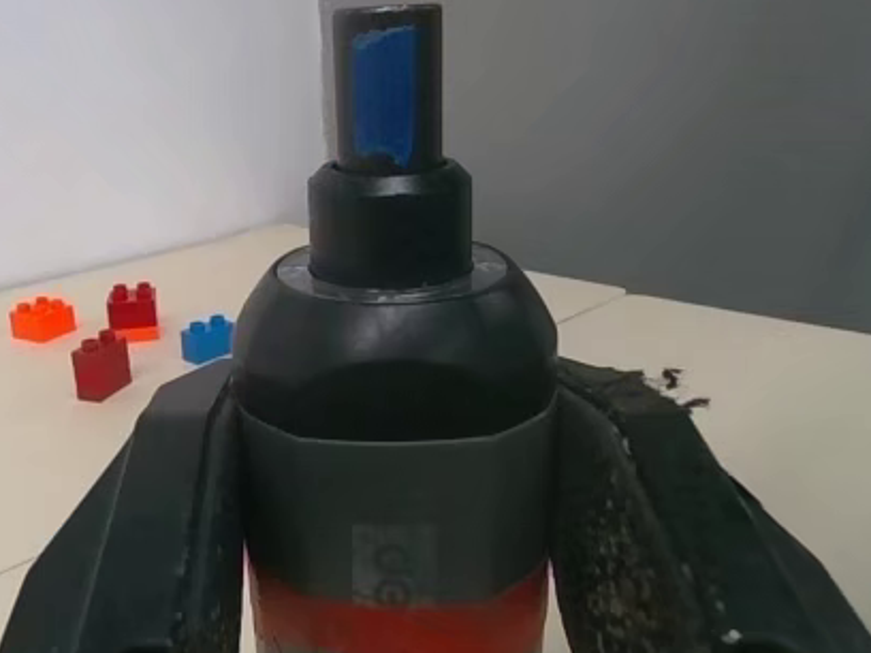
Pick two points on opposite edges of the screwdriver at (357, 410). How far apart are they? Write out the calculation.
Physical size ≈ 3.1 cm
Edges: (235, 410), (556, 410)
Size in the image = 556 − 235 = 321 px
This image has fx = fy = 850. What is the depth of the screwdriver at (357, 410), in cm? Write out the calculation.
Depth = focal length × physical size ÷ size in the image = 850 × 3.1 ÷ 321 = 8.2 cm
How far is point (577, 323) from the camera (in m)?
0.548
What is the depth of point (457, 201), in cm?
8.0
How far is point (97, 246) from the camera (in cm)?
74.9
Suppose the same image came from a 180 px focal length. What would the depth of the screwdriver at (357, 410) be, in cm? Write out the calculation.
Depth = focal length × physical size ÷ size in the image = 180 × 3.1 ÷ 321 = 1.7 cm
